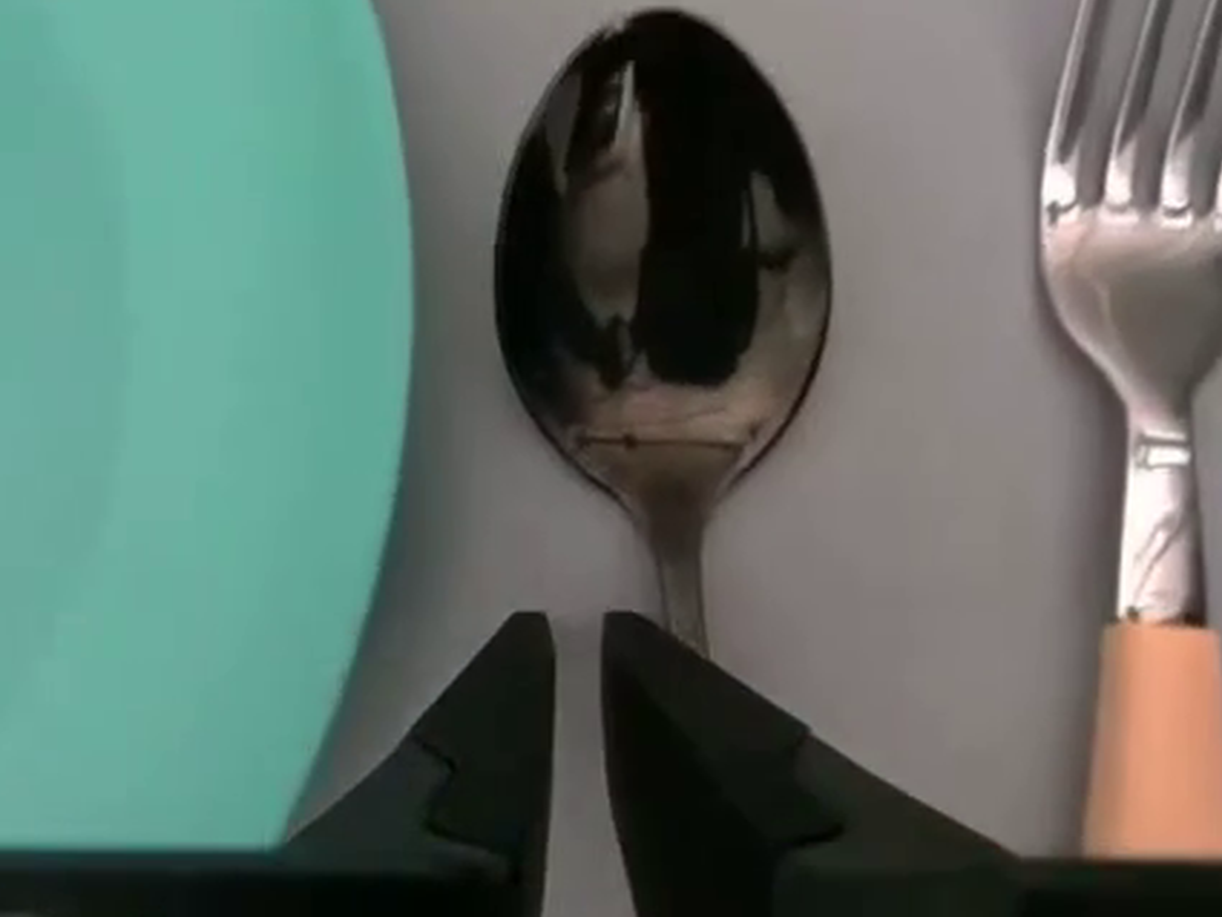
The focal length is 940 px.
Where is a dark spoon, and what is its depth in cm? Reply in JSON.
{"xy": [665, 257], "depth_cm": 10.5}
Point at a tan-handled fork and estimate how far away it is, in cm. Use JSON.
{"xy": [1157, 401], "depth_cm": 10.4}
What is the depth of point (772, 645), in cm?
10.9
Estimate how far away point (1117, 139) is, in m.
0.108
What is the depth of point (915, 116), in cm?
11.1
